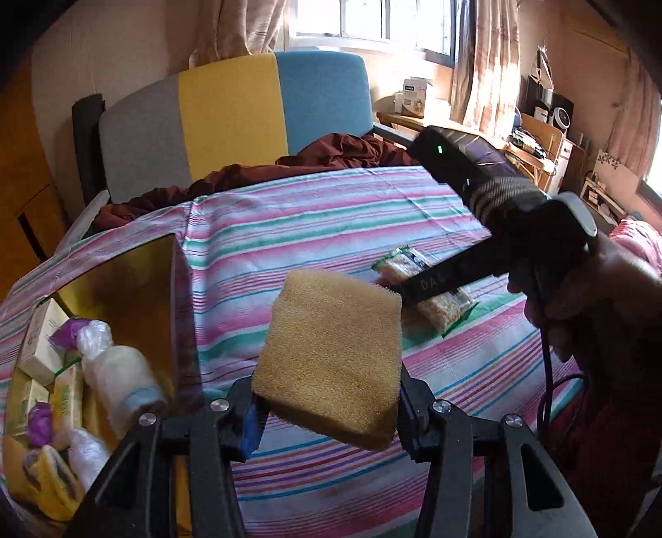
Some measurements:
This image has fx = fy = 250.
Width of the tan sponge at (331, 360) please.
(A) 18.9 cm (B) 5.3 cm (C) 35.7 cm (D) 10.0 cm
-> (B)
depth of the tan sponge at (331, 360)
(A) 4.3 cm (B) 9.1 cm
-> (B)
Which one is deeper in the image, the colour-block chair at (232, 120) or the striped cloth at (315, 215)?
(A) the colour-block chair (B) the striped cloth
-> (A)
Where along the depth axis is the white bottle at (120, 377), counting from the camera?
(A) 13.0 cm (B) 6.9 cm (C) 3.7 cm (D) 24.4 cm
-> (A)
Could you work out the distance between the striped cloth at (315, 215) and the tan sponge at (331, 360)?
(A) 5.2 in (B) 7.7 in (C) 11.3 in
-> (C)
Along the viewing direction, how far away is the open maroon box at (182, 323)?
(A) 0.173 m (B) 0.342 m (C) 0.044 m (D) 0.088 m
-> (A)
